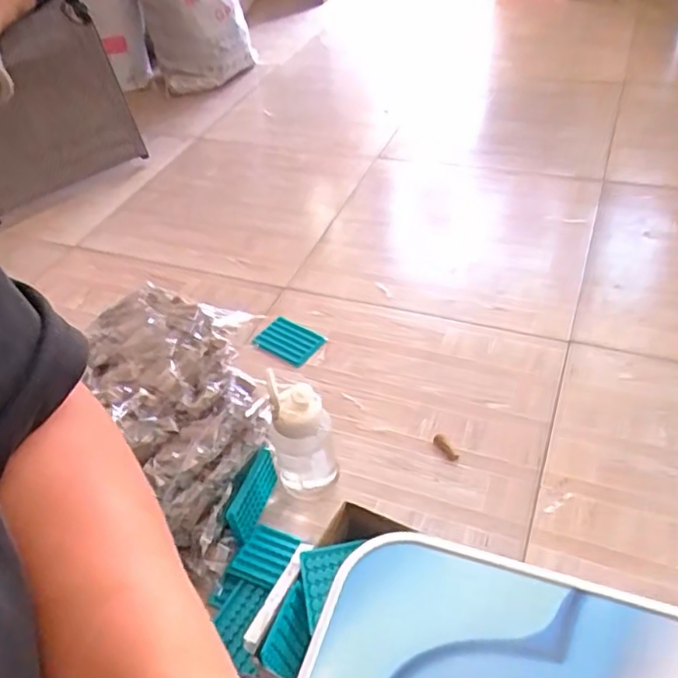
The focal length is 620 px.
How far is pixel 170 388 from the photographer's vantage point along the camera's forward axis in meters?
0.79

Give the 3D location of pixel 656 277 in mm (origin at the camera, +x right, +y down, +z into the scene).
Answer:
(655, -128, 1271)

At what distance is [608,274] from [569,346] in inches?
9.88

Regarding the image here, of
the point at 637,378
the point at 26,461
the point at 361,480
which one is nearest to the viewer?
the point at 26,461

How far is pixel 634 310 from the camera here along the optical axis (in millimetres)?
1204

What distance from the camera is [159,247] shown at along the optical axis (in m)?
1.54

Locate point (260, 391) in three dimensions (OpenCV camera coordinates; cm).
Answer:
(-11.6, 7.7, 90.4)

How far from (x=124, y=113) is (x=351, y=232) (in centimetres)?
78.6

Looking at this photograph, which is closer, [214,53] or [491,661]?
[491,661]

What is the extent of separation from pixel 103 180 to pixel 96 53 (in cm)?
34.1

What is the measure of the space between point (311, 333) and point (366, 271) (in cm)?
23.9

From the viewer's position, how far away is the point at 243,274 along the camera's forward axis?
1.38 metres

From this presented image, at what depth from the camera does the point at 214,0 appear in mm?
1941

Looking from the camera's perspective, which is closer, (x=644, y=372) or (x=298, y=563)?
(x=298, y=563)

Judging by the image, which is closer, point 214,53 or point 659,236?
point 659,236

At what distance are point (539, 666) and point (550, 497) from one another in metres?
0.69

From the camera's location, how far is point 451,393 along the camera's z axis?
1.07 m

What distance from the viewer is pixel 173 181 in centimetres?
171.8

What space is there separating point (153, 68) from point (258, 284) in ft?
4.39

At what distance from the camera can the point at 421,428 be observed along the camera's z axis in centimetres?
103.5

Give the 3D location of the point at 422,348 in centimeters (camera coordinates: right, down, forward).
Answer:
(15.7, 1.8, 115.6)

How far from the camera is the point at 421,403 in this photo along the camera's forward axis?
3.487ft

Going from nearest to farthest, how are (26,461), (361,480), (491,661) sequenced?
1. (26,461)
2. (491,661)
3. (361,480)
